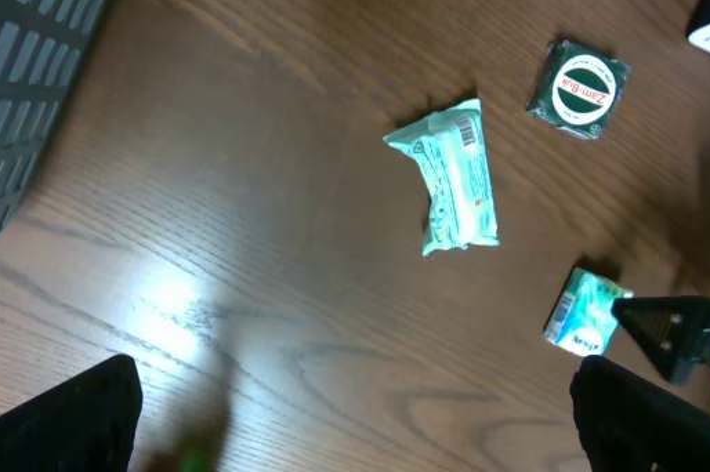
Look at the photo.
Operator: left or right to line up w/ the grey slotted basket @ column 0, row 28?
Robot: Left
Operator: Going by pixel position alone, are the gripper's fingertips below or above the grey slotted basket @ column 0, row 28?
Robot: Below
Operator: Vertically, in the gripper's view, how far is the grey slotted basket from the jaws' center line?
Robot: Up by 64 mm
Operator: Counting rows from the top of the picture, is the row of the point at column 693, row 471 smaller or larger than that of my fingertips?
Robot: Larger
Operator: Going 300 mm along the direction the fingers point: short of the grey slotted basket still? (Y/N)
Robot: N
